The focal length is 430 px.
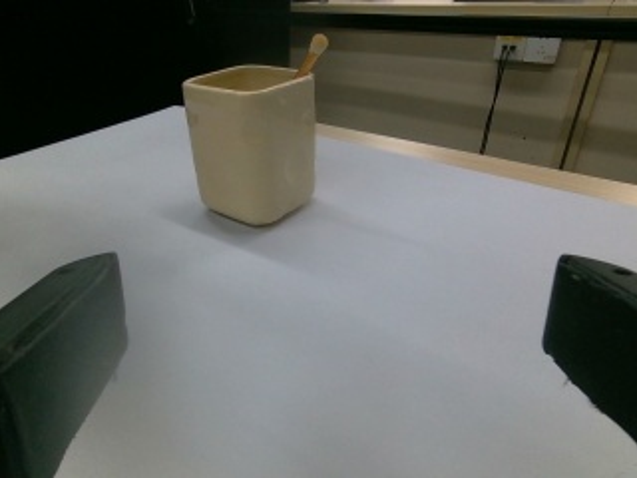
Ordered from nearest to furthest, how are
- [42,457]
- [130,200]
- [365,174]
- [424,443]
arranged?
[42,457] < [424,443] < [130,200] < [365,174]

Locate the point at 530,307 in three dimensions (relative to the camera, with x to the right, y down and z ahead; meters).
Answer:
(0.127, 0.041, 0.267)

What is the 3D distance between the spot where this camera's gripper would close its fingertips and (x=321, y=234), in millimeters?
229

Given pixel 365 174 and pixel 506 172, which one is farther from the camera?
pixel 506 172

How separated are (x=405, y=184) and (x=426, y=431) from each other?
26.0 cm

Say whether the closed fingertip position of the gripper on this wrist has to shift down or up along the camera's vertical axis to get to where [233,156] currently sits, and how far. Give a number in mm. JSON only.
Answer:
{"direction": "up", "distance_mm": 70}

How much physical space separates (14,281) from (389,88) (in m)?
1.461

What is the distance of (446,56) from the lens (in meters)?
1.407

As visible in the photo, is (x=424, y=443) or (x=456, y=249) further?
(x=456, y=249)

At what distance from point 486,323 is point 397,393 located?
77mm

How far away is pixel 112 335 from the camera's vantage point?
81mm

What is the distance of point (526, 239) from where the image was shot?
1.086ft

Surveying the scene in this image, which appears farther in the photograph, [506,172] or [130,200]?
[506,172]

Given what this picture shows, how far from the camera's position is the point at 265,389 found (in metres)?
0.217

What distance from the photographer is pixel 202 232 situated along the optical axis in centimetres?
34.6

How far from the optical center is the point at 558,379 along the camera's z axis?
8.78 inches

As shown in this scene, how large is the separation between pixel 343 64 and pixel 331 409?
5.176ft

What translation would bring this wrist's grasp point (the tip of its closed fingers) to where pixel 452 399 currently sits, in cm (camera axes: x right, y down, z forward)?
(6.2, 6.9, 10.0)

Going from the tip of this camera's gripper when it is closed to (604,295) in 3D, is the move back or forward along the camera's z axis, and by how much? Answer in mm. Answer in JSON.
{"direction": "back", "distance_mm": 35}

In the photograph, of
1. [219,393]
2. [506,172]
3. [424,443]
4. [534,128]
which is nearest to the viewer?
[424,443]

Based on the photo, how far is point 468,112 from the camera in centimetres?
144.7

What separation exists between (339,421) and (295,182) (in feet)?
0.655

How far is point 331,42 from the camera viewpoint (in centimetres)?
159.2

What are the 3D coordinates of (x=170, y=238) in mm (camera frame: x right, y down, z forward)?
(-119, -1, 340)

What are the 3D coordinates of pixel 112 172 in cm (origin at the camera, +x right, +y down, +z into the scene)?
(-22.3, -7.2, 45.4)

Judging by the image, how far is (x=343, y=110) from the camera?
1.691m

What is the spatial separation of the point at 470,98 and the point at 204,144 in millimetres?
1295
